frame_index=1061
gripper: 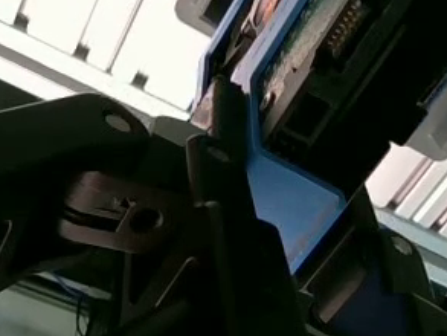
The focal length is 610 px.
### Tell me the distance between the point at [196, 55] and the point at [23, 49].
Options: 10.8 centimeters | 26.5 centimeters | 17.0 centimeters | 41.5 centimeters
10.8 centimeters

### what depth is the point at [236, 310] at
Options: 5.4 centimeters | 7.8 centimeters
7.8 centimeters

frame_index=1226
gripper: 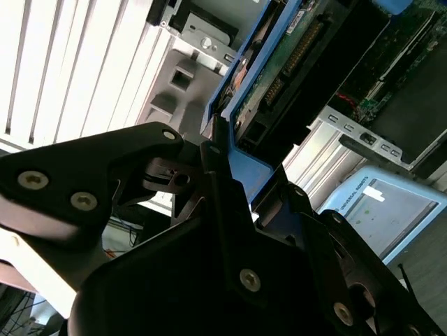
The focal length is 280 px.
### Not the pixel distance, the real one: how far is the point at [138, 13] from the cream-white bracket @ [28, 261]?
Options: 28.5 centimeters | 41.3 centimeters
41.3 centimeters

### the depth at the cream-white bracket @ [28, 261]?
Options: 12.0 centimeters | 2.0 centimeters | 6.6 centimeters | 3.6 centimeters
6.6 centimeters

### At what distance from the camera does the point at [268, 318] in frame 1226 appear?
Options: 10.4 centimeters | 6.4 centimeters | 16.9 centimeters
6.4 centimeters

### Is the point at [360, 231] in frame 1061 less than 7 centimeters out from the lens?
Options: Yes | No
No

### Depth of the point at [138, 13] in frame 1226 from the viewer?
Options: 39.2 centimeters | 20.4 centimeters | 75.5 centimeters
39.2 centimeters

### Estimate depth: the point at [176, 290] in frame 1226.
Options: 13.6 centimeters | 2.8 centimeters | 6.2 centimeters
6.2 centimeters

